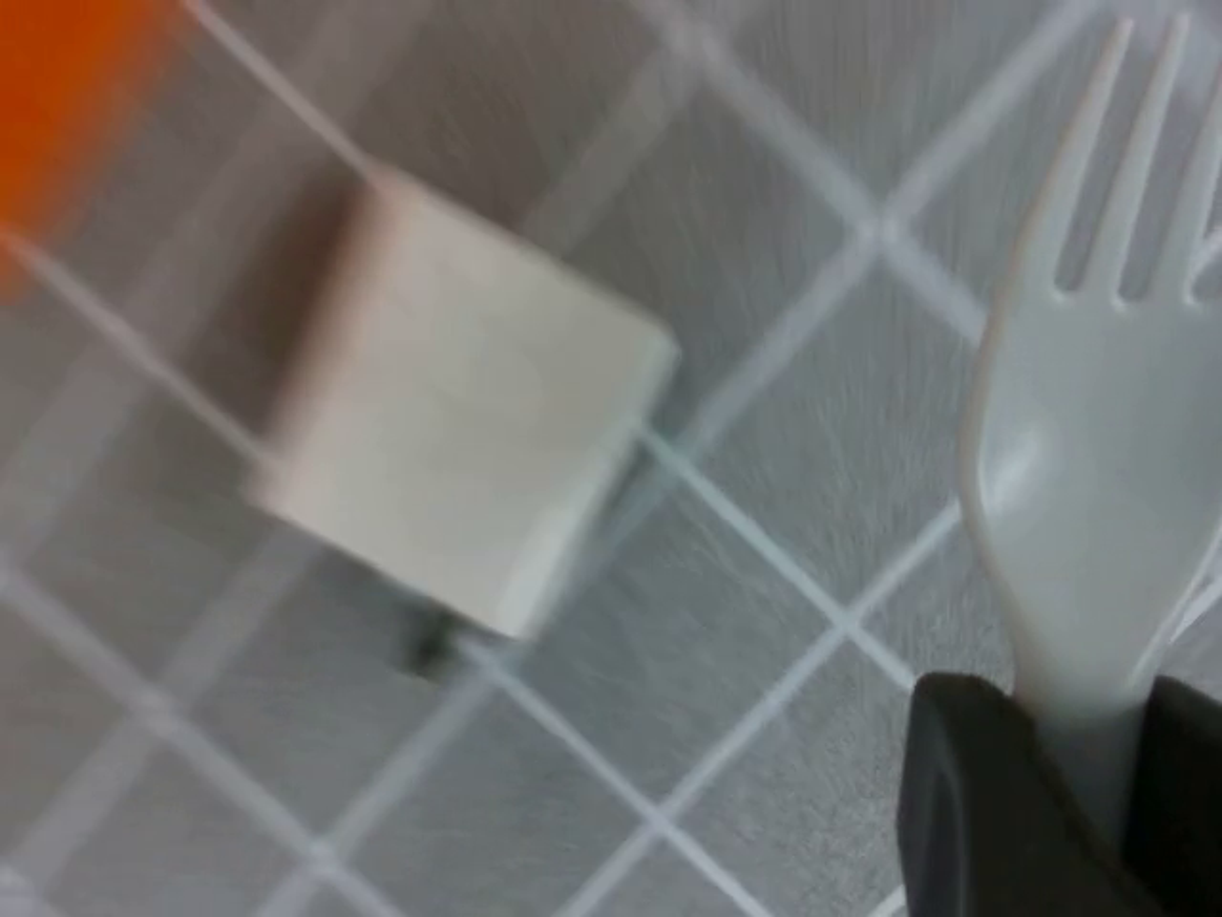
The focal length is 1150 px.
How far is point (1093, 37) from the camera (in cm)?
20.6
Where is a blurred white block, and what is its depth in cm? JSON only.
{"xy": [468, 432], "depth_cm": 19.9}
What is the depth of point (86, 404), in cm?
23.7
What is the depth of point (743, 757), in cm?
23.0
